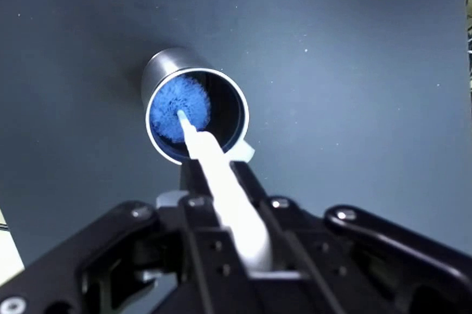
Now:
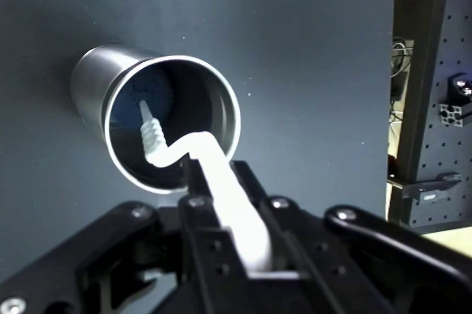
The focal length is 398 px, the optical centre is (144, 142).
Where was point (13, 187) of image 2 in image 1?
[107, 149]
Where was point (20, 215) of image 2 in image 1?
[115, 172]
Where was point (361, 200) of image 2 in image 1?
[442, 146]
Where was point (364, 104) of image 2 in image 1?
[436, 48]
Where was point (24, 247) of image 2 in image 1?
[120, 197]
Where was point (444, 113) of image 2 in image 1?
out of view
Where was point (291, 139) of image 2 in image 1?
[355, 91]
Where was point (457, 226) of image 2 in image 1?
out of view
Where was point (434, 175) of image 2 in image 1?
out of view
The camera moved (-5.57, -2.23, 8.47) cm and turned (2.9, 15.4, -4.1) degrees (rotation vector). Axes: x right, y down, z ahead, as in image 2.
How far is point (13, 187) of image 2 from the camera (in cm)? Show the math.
In image 1: (107, 149)
Lens distortion: small
Without the rotation = (107, 149) rotated by (-2.9, -15.4, 4.1) degrees = (-8, 164)
Shift in y = 164 - 187 = -23 px
Pixels from centre = 164 - 142 = 22 px
Depth = (focal length × move down - pixels from centre × move ahead) / shift = (398 × (-2.23) - 22 × 8.47) / (-23) = (-887.54 - 186.34) / (-23) = -1073.88 / (-23) = 46.7 cm
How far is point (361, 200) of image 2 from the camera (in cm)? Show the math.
In image 1: (442, 146)
Lens distortion: small
Without the rotation = (442, 146) rotated by (-2.9, -15.4, 4.1) degrees = (299, 179)
Shift in x = 299 - 361 = -62 px
Pixels from centre = 299 - 144 = 155 px
Depth = (focal length × move right - pixels from centre × move ahead) / shift = (398 × (-5.57) - 155 × 8.47) / (-62) = (-2216.86 - 1312.85) / (-62) = -3529.71 / (-62) = 56.9 cm
